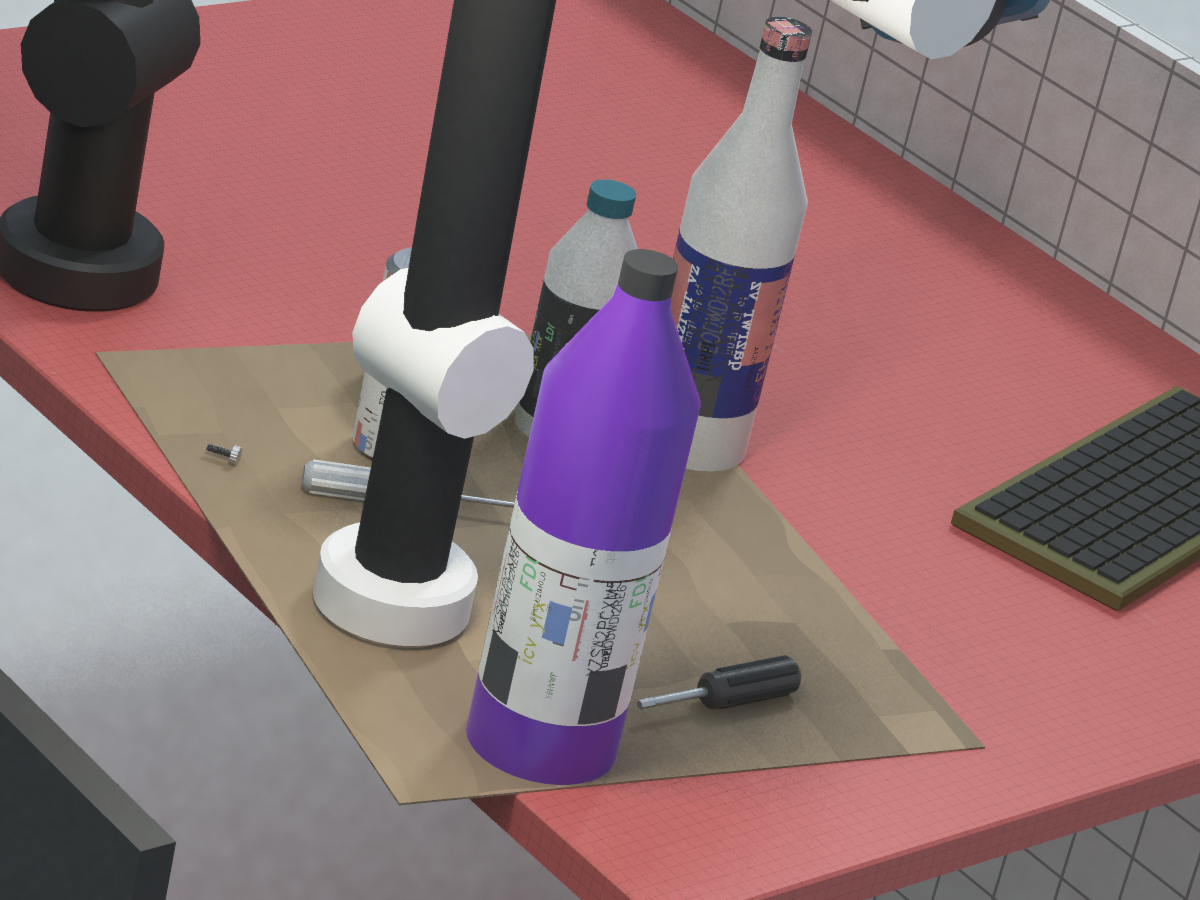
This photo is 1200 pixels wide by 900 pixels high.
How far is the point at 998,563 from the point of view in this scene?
2661 mm

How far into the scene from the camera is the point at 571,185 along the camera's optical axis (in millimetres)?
3038

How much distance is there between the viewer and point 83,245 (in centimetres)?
271.1

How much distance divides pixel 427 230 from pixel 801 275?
0.707 meters

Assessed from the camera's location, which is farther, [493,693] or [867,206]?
[867,206]

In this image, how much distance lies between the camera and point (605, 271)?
103.15 inches

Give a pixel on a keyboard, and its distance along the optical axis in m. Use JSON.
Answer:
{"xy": [1105, 505], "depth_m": 2.725}

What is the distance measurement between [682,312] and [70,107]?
41.5cm

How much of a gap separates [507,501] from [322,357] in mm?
213

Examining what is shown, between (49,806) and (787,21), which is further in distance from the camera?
(787,21)

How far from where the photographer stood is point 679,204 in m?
3.047

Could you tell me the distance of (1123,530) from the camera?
269.9cm

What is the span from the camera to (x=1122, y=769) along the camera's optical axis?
97.13 inches

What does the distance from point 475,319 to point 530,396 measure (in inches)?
13.27

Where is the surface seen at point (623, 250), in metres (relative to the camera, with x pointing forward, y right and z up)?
(2.625, 0.015, 0.127)

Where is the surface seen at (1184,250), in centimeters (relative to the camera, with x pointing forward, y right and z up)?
(299.4, 42.5, 14.5)

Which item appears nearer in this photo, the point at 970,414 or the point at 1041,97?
the point at 970,414

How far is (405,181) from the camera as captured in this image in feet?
9.801
